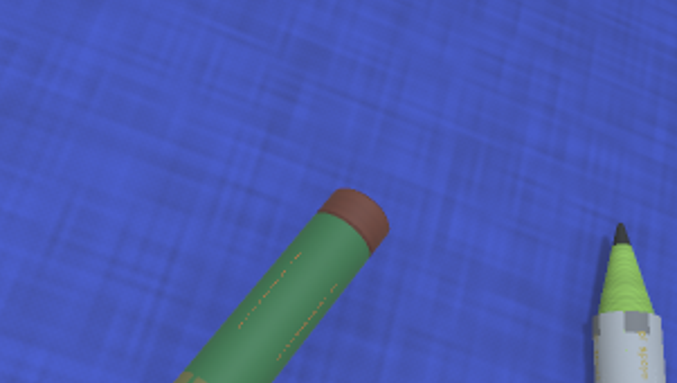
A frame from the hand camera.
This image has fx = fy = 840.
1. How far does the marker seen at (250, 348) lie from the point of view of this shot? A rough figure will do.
Roughly 7 in.
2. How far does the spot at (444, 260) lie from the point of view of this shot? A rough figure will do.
Roughly 9 in.
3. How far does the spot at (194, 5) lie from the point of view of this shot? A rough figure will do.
Roughly 9 in.
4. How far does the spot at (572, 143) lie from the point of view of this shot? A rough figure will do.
Roughly 10 in.
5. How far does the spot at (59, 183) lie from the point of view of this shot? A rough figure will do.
Roughly 8 in.
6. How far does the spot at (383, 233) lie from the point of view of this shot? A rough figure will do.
Roughly 9 in.
